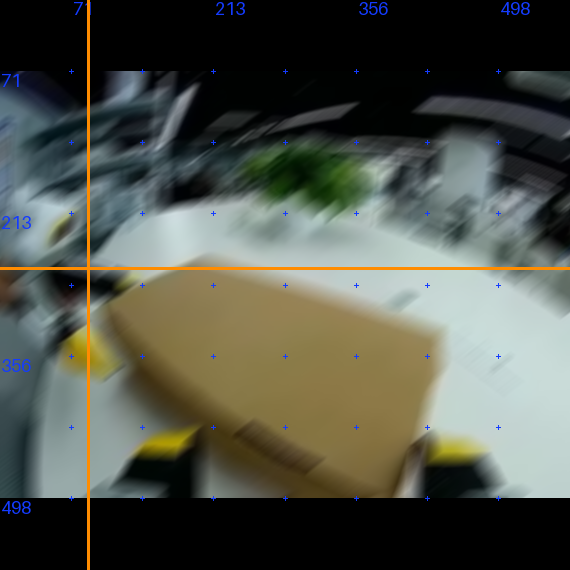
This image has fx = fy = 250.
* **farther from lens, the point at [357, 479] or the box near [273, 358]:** The box near [273, 358]
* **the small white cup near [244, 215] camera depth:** 0.85 meters
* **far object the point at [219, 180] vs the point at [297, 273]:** The point at [219, 180]
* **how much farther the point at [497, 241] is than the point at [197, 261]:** 1.77 meters
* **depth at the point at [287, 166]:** 0.64 meters
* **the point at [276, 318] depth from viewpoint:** 0.19 meters
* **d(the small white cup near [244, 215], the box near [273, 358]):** 0.76 meters
